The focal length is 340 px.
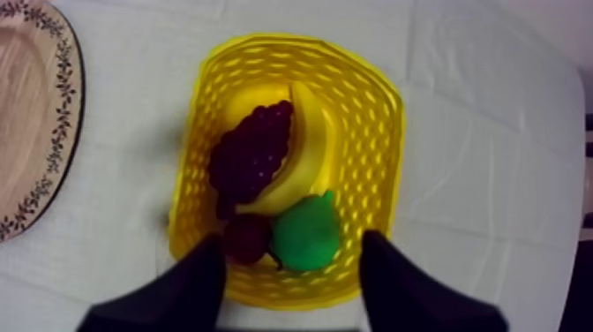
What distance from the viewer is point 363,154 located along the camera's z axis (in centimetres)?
33.4

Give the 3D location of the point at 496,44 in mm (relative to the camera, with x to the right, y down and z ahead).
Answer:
(292, -189, 444)

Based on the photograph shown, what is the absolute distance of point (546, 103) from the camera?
1.554 ft

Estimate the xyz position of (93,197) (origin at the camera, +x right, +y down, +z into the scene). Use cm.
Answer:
(-21.8, 3.0, 30.3)

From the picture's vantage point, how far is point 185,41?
0.332 m

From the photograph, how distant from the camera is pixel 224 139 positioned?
30.2cm

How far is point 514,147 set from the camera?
445mm

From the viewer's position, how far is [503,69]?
44.6 cm

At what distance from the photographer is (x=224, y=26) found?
343mm

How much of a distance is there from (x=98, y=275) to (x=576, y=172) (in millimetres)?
756

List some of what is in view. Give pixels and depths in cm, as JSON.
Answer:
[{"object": "yellow basket", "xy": [386, 132], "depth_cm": 30.8}, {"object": "small red fruit", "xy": [246, 236], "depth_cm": 30.3}, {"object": "green pear", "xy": [304, 235], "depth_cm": 30.2}, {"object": "banana", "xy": [313, 146], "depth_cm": 34.4}]

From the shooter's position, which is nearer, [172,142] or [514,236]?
[172,142]

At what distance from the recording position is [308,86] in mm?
342

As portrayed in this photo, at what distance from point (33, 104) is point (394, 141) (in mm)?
374

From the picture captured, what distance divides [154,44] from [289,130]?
174 millimetres

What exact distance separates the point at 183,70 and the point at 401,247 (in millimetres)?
315

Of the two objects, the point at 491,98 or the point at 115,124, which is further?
the point at 491,98

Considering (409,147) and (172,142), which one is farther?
(409,147)
